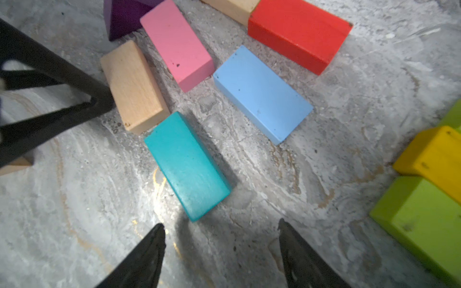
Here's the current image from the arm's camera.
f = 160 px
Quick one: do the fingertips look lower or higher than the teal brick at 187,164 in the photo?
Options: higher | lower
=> lower
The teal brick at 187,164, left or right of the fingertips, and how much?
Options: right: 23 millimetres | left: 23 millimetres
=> left: 23 millimetres
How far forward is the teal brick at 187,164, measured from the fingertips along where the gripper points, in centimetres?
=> 1.8 centimetres
